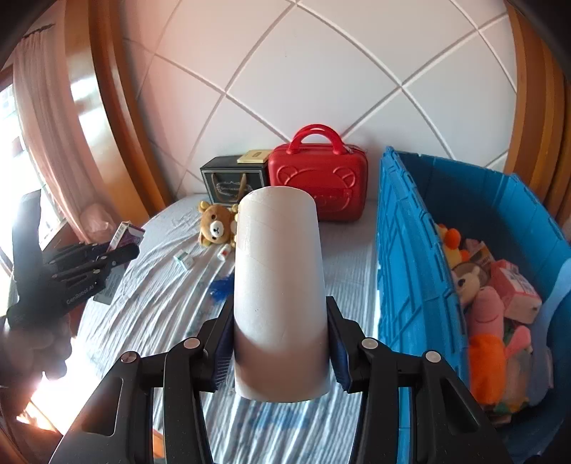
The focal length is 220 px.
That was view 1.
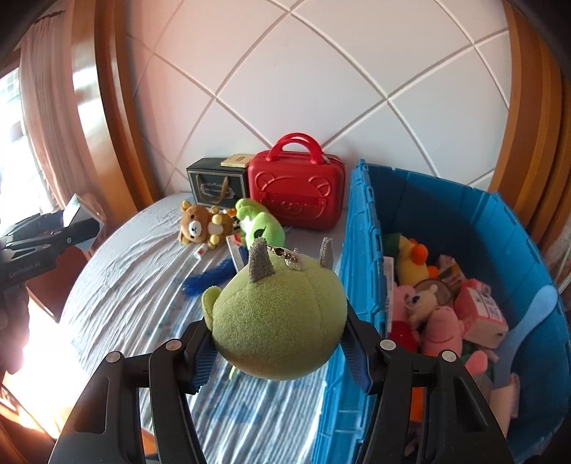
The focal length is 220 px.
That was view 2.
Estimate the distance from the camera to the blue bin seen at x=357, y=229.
292 millimeters
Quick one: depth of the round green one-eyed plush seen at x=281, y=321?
75 millimeters
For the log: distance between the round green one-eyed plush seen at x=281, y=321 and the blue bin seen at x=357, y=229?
247 millimeters
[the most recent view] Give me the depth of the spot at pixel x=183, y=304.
536 millimeters
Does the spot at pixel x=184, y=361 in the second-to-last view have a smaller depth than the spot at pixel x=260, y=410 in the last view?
Yes
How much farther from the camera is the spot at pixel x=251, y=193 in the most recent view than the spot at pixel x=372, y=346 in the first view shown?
616 millimeters
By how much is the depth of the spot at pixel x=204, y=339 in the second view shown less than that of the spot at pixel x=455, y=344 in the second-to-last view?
38 millimeters
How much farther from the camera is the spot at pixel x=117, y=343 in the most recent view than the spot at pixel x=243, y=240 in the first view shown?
327 millimeters
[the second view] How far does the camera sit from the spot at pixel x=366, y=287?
209 millimeters
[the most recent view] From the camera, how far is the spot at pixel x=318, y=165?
585 millimeters
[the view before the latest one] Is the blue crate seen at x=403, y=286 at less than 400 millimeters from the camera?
Yes
